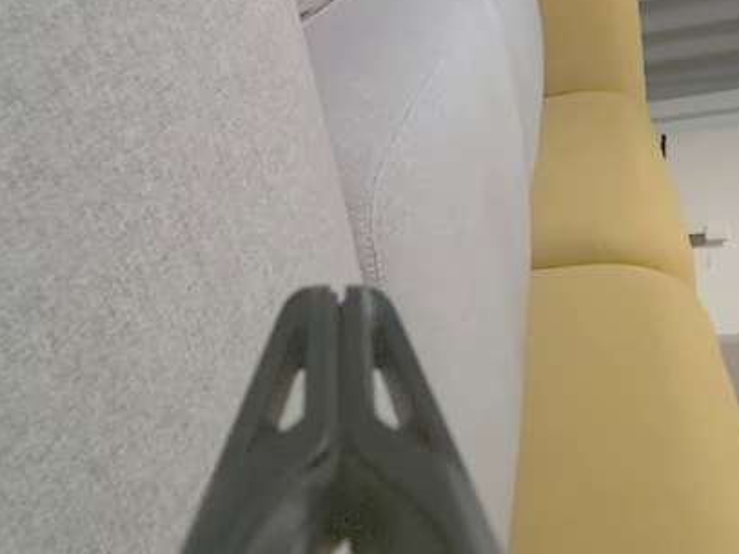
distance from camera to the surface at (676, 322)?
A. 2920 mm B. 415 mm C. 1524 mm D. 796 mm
C.
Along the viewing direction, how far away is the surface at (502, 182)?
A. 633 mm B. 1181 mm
B.
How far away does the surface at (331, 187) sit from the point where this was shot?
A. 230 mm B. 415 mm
B.
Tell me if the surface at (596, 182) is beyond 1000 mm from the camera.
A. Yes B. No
A.
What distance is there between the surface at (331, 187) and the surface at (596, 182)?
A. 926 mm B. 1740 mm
B.
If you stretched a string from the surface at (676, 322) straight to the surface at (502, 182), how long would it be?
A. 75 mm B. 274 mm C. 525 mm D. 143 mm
C.
